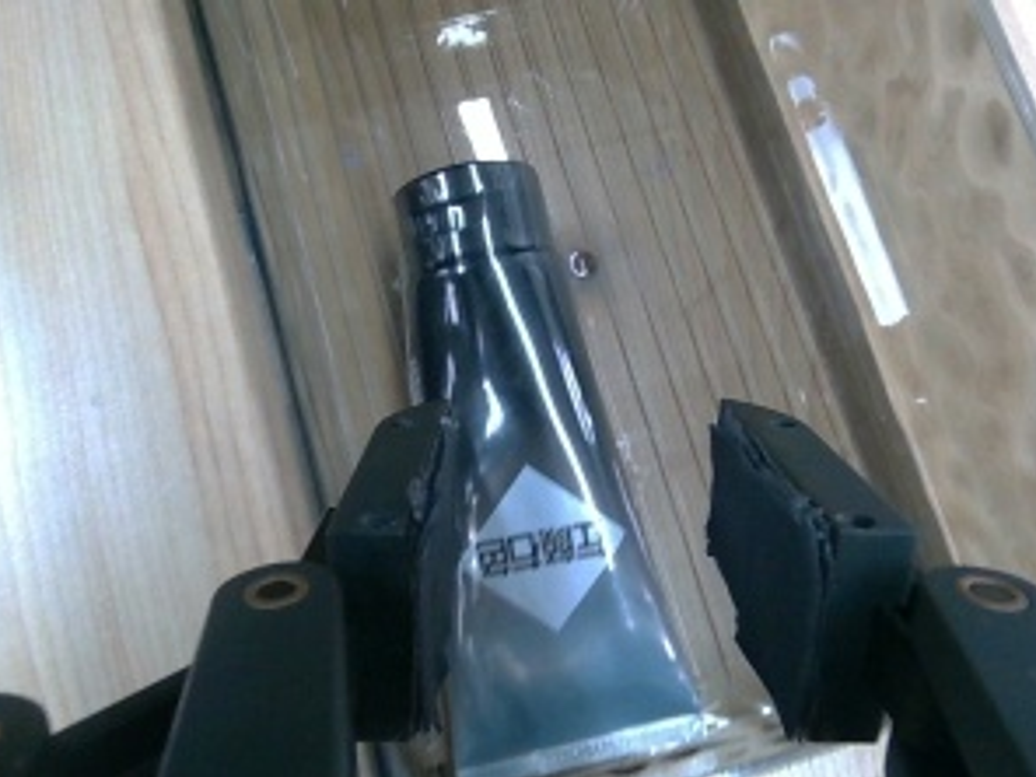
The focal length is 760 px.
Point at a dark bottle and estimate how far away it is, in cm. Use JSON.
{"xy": [568, 694], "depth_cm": 17.0}
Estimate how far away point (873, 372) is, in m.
0.216
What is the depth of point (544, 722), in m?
0.169
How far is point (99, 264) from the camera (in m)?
0.206
